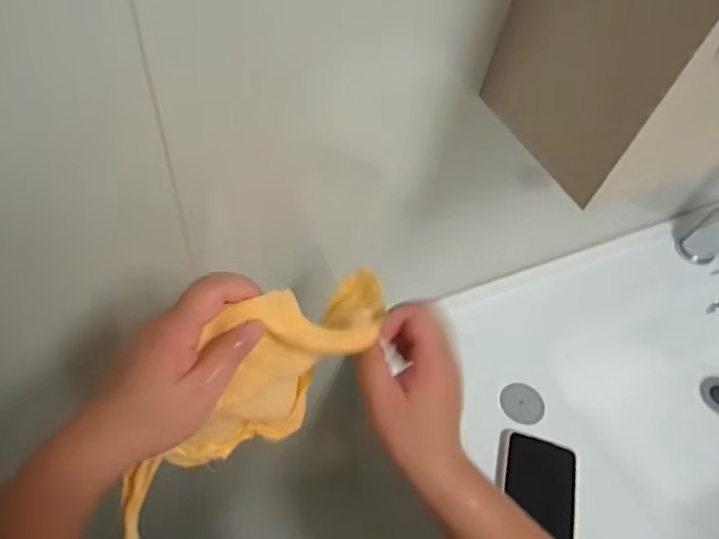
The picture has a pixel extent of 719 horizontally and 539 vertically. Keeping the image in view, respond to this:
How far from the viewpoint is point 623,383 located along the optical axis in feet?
2.819

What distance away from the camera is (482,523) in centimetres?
37.7

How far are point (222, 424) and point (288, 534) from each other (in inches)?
36.00

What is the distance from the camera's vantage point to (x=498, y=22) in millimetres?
407

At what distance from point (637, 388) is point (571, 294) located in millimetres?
160

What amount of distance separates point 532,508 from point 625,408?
30.5cm

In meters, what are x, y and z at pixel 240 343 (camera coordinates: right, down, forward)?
(-0.071, 0.043, 0.318)

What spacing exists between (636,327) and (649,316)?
0.028 meters

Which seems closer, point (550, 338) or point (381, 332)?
point (381, 332)

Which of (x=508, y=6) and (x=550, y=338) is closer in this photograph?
(x=508, y=6)

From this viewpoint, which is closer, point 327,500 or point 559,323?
point 559,323

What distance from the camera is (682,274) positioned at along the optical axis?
0.878 m

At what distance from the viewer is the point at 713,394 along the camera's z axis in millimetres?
923

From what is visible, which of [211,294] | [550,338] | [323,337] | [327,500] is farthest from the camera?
[327,500]

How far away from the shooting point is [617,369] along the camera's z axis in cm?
86.0

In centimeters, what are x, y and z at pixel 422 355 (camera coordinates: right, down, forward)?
(4.0, 5.8, 38.7)

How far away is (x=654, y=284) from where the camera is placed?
2.881 feet

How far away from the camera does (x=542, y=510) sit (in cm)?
62.3

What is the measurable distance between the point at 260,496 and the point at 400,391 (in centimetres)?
94.5

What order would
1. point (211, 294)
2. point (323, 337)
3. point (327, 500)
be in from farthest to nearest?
1. point (327, 500)
2. point (323, 337)
3. point (211, 294)

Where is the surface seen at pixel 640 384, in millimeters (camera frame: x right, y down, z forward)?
(394, 163, 865)

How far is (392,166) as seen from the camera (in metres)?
0.520

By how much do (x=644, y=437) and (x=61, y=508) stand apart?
0.793 metres
